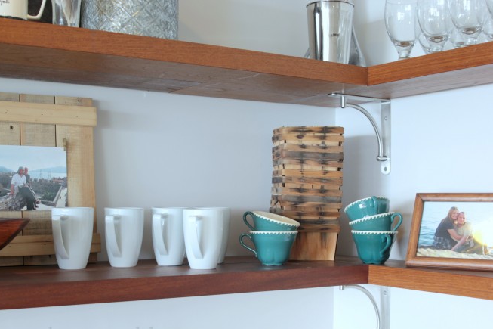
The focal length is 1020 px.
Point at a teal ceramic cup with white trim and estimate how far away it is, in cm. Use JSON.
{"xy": [377, 222], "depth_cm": 204.6}
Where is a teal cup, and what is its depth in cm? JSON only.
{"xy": [269, 246], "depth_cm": 202.0}
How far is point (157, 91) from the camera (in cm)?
212.7
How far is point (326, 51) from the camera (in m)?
2.139
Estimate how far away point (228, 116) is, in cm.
223.6
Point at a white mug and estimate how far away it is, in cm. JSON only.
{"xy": [124, 235], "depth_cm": 193.4}
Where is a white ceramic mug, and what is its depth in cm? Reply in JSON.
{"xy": [72, 236], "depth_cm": 187.4}
